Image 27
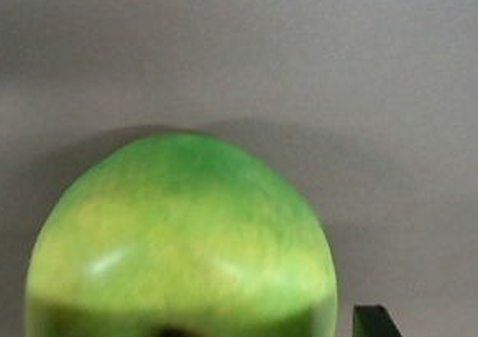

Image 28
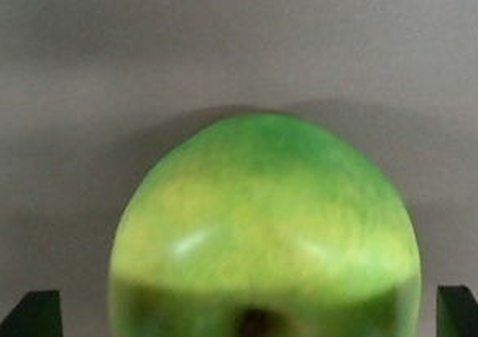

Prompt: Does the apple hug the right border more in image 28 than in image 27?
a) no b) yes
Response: b)

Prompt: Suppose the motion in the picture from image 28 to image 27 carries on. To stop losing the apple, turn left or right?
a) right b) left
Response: b)

